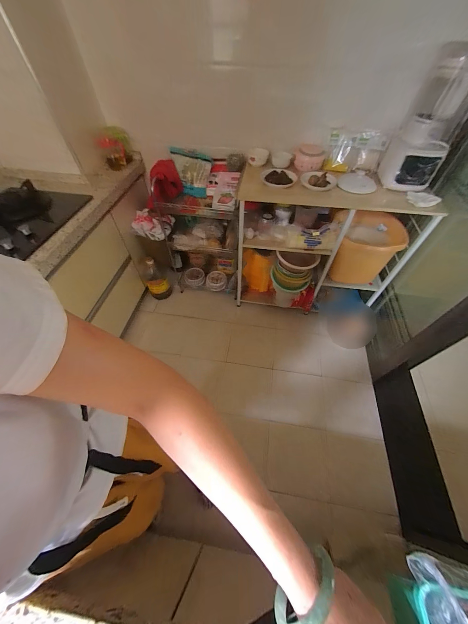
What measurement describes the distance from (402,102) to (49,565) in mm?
1686

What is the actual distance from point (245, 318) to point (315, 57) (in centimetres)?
134.5

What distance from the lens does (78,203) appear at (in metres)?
1.054

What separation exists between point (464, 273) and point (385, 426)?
872 mm

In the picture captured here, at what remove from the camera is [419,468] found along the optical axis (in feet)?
3.519

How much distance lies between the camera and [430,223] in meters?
0.999

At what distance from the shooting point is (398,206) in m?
0.960

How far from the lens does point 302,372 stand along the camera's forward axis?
53.26 inches

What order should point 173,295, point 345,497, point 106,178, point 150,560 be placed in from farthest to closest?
point 173,295 → point 106,178 → point 345,497 → point 150,560

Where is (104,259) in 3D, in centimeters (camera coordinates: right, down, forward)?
(-73.6, -29.6, 127.2)

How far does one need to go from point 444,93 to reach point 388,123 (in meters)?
0.203

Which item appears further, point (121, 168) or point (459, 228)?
point (121, 168)

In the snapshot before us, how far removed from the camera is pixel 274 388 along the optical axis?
51.75 inches

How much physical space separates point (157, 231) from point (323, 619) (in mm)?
1471

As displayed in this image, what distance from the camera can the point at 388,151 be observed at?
1058 millimetres

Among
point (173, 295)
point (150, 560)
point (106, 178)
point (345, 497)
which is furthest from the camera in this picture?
point (173, 295)

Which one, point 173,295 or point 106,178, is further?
point 173,295

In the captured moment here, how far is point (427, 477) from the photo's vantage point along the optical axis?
3.417 feet

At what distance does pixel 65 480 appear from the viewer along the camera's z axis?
0.271m

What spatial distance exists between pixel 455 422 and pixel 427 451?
0.637ft

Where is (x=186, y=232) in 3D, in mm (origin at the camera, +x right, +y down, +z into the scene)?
(-308, -523, 1463)

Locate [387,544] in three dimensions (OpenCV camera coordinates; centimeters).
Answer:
(63.3, 95.6, 91.1)

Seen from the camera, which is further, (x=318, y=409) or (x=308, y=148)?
(x=318, y=409)
